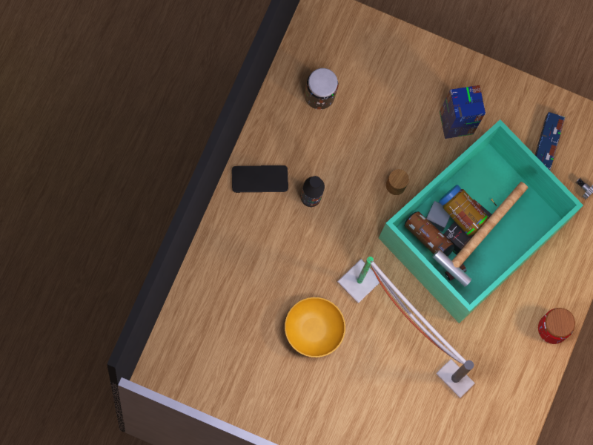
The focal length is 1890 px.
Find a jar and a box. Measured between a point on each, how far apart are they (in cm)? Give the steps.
Jar: pixel (463, 210), depth ≈ 472.4 cm
Box: pixel (549, 139), depth ≈ 490.0 cm
Gap across the image ≈ 30.2 cm
Depth gap = 490.0 − 472.4 = 17.6 cm
Total distance = √(gap across the image² + depth gap²) = √(30.2² + 17.6²) = 35.0 cm
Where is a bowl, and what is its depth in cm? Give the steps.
Pixel: (315, 327)
Edges: (285, 327), (345, 327)
Size in pixels = 345 − 285 = 60 px
Physical size ≈ 15.1 cm
Distance from the camera = focal length × physical size ÷ size in pixels = 1890 × 15.1 ÷ 60 = 475.6 cm
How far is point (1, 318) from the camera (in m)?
5.41
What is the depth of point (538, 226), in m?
4.88
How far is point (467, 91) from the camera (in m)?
4.75
